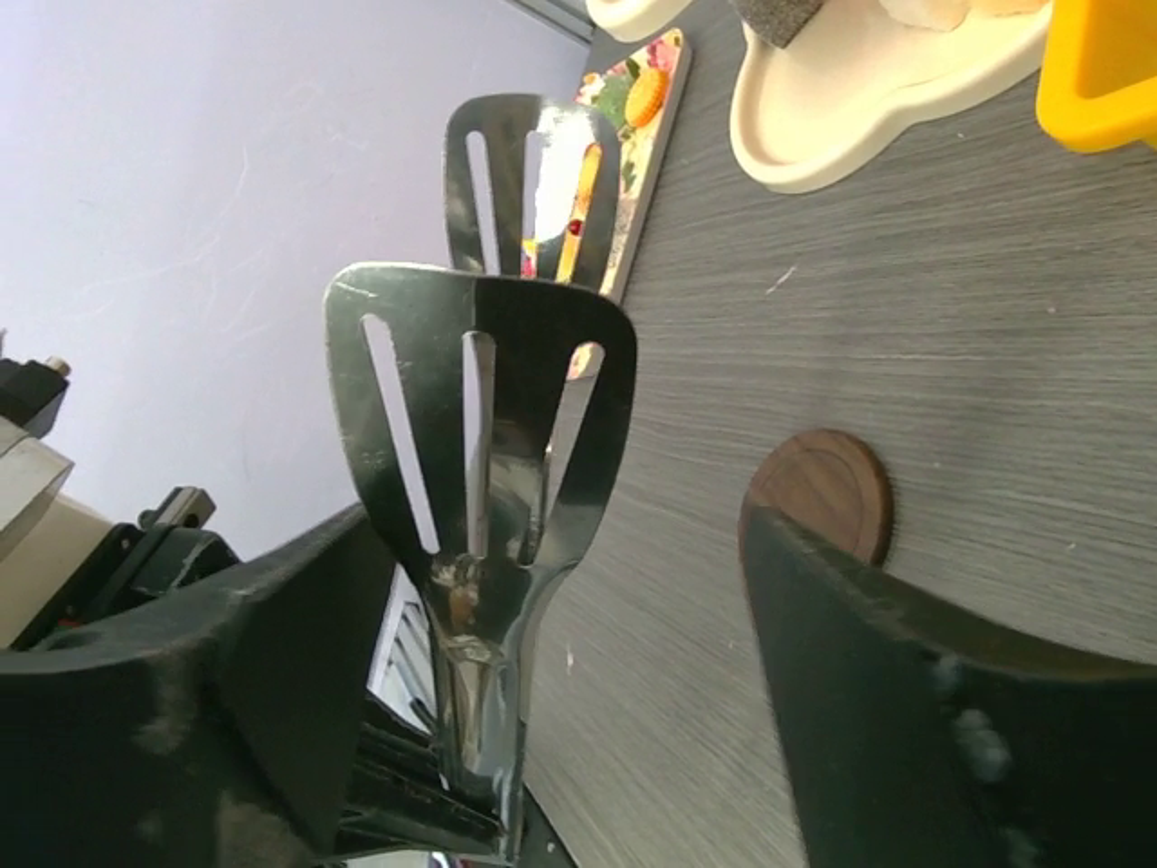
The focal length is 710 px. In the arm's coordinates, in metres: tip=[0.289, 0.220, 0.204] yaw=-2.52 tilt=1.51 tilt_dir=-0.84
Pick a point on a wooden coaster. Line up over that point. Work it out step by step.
Wooden coaster: at (825, 480)
Where the gripper would land: (1067, 648)
Error right in the image ~ -0.074 m
Error up in the image ~ 0.095 m
Image right, in the arm's axes = (cos(yaw), sin(yaw)) = (cos(-2.52), sin(-2.52)) = (-0.813, -0.582)
Image up, in the arm's axes = (-sin(yaw), cos(yaw)) = (0.582, -0.813)
Move = error right * image right + error up * image up = -0.074 * (-0.813, -0.582) + 0.095 * (0.582, -0.813) = (0.115, -0.034) m
Goal = tip + move = (0.289, 0.220) + (0.115, -0.034) = (0.404, 0.186) m
Distance to move = sqrt(0.115**2 + (-0.034)**2) = 0.120 m
Lined up before moving (within 0.02 m)? 0.120 >= 0.02, so no
